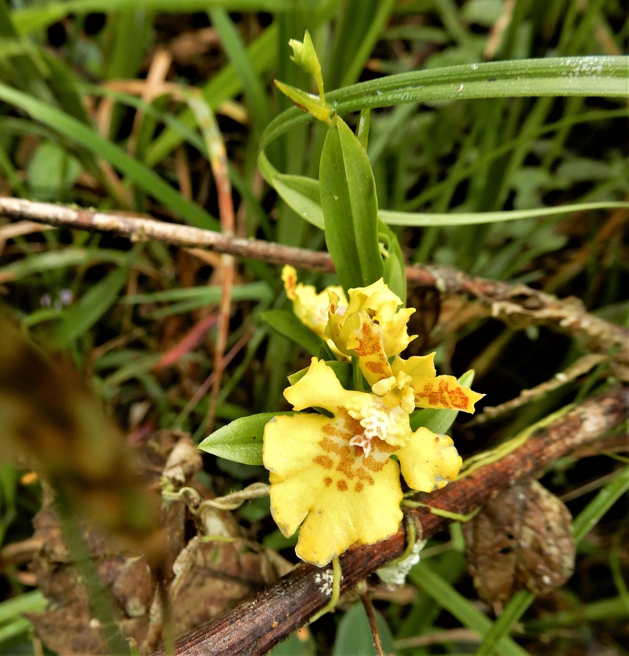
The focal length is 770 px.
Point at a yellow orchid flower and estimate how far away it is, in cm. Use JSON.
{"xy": [347, 463], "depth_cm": 12.4}
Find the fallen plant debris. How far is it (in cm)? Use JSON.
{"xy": [519, 544], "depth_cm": 16.8}
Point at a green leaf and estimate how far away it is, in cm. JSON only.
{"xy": [349, 208], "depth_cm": 13.6}
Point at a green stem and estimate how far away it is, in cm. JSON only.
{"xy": [334, 591], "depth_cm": 12.9}
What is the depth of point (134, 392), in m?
0.237
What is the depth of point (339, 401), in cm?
12.4
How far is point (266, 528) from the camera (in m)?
0.198
